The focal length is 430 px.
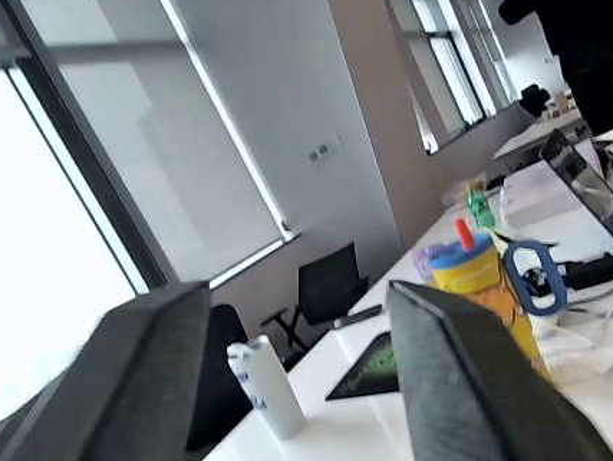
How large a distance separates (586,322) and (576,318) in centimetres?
2.7

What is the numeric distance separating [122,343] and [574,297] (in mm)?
808

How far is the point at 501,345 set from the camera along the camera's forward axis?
0.223 feet

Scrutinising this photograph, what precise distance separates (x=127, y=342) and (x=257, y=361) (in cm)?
73.6

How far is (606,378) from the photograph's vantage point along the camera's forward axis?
0.504m

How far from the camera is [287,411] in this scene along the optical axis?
768 mm

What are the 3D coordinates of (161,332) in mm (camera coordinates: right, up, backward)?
(-25, -17, -72)

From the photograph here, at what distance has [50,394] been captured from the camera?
0.194ft

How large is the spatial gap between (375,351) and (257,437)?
307 millimetres

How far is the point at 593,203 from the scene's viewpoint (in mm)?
811

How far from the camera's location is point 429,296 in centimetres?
8.4

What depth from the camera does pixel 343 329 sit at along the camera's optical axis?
118.6 cm

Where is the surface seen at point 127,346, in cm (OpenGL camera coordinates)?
(-2.8, -1.8, -6.5)

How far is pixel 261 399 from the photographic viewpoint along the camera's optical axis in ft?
2.474

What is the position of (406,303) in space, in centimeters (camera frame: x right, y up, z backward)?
(2.0, -1.5, -8.8)

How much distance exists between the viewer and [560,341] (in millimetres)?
614
